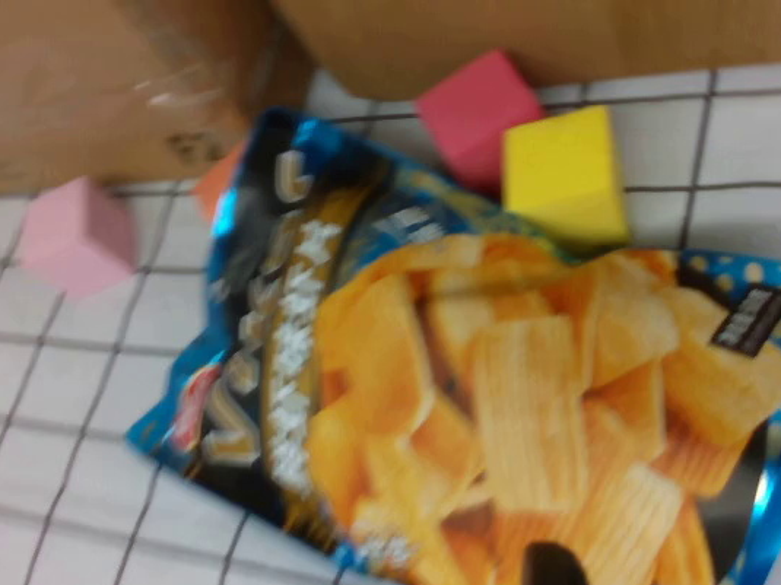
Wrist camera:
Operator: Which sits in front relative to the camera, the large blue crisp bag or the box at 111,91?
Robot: The large blue crisp bag.
